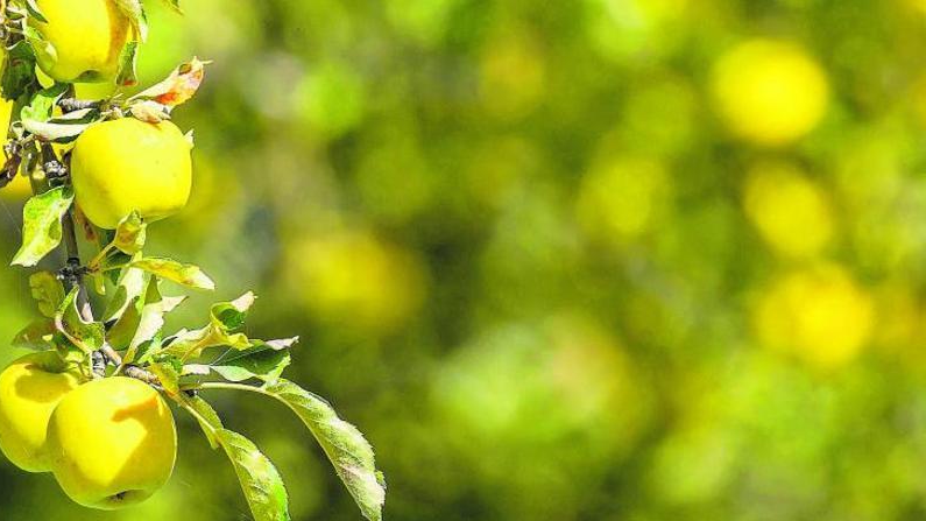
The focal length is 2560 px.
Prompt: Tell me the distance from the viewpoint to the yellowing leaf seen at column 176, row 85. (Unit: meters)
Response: It's roughly 1.43m from the lens.

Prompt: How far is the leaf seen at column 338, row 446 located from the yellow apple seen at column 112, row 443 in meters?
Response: ~0.13m

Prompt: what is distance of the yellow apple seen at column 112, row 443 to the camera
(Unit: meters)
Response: That's 1.38m.

